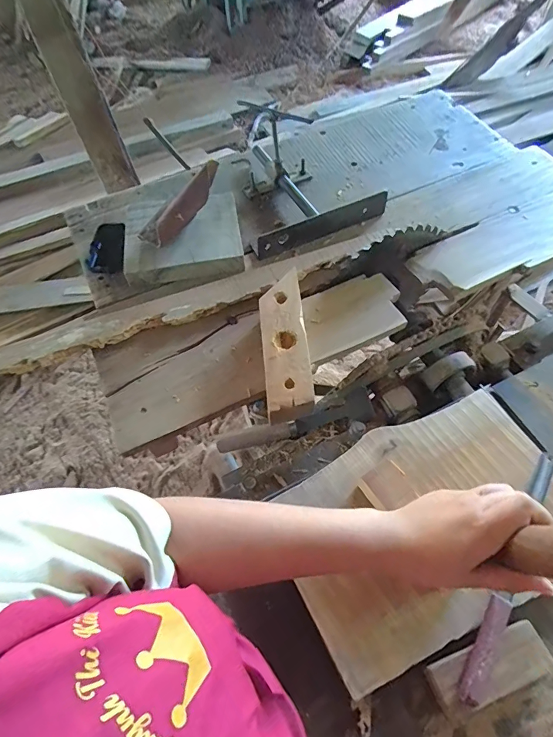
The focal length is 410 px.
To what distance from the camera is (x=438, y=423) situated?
0.572m

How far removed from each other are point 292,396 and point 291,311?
138 mm

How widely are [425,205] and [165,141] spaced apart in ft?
5.870

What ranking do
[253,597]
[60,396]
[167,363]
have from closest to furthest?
[253,597] → [167,363] → [60,396]

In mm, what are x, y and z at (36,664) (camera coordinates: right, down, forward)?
(-101, 125, 175)

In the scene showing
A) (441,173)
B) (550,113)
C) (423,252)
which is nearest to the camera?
(423,252)

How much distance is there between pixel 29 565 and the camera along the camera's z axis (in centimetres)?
21.2

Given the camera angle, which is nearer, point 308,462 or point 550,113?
point 308,462

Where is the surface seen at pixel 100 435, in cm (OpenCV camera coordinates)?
(-61.9, 23.5, 145.1)

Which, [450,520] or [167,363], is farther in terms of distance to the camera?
[167,363]

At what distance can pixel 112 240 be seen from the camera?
751 mm

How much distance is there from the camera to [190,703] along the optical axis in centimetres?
20.4

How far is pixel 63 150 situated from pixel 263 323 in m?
2.163

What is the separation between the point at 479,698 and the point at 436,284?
21.43 inches

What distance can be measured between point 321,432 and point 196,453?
0.754 m

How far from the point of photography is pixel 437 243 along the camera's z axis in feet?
2.334

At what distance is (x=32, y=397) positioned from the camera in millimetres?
1631

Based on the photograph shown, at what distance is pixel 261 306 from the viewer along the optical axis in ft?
1.980

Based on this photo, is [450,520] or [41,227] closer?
[450,520]

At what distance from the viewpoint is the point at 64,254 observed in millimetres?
1891

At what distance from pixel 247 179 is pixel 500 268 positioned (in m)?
0.495

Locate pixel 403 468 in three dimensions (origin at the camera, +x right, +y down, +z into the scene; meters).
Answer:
(0.167, 0.131, 0.536)

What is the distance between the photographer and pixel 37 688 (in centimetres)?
16.9
